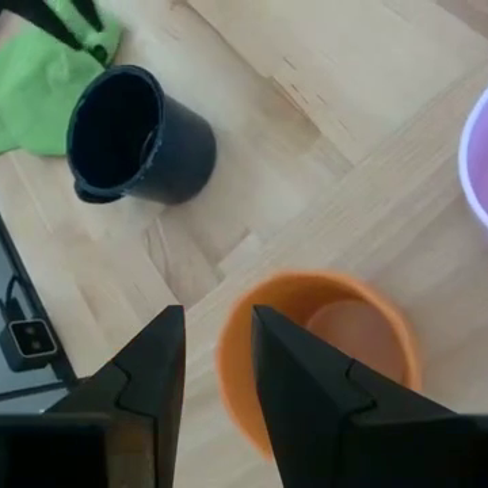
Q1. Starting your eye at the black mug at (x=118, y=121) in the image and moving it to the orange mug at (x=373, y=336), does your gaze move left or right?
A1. Right.

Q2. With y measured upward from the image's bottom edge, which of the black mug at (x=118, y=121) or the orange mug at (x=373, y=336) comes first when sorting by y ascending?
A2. The orange mug.

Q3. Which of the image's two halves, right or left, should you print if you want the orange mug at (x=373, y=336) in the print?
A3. Right.

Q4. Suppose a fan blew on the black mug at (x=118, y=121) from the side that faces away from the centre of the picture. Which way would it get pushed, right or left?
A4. Right.

